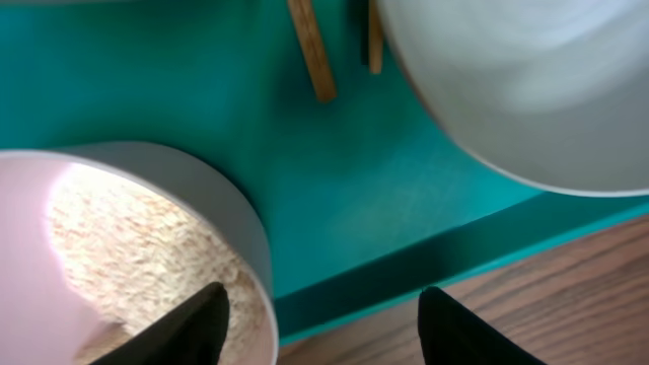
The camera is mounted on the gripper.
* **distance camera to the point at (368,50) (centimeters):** 11.2
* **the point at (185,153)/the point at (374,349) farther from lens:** point at (374,349)
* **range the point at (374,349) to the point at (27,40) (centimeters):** 20.2
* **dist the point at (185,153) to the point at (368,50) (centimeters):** 7.9
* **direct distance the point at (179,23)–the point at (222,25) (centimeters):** 1.5
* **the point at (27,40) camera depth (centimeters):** 11.6
